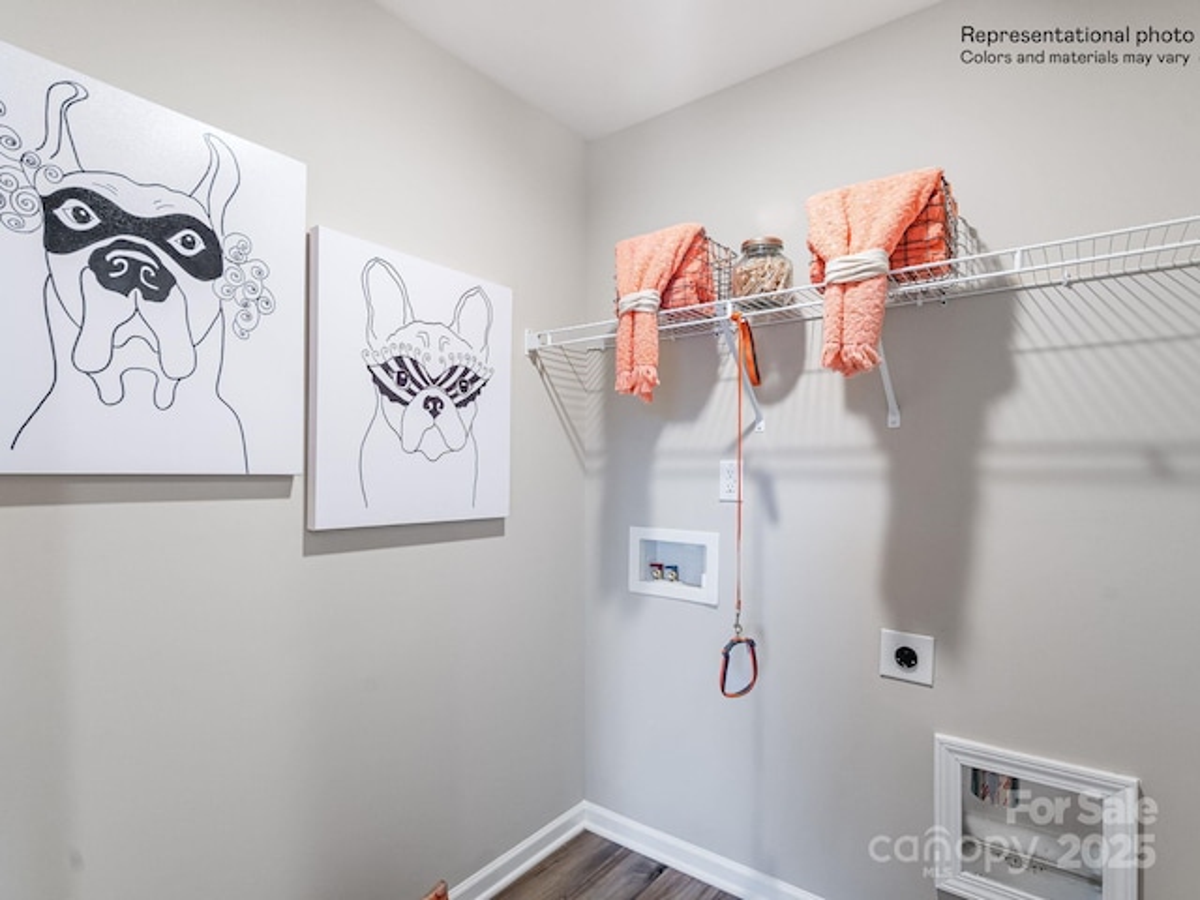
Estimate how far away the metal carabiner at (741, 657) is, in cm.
156.9
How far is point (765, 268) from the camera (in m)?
1.55
